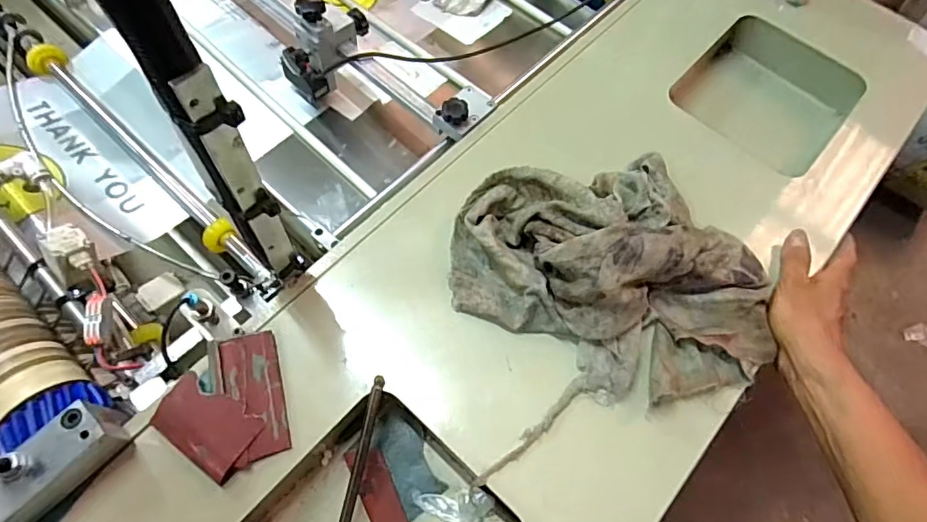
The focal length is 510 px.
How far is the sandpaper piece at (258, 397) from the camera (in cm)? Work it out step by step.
Edges: (243, 334), (263, 459)
Real size ≈ 9.4 cm
Size in pixels = √((263 − 243)² + (459 − 334)²) = 127 px
Depth = focal length × real size / size in pixels = 510 × 9.4 / 127 = 37.7 cm
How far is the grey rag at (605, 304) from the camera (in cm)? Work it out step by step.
Edges: (501, 170), (499, 471)
Real size ≈ 24.5 cm
Size in pixels = √((501 − 499)² + (471 − 170)²) = 301 px
Depth = focal length × real size / size in pixels = 510 × 24.5 / 301 = 41.5 cm
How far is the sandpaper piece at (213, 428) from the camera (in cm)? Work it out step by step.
Edges: (163, 397), (243, 454)
Real size ≈ 7.1 cm
Size in pixels = √((243 − 163)² + (454 − 397)²) = 98 px
Depth = focal length × real size / size in pixels = 510 × 7.1 / 98 = 36.9 cm
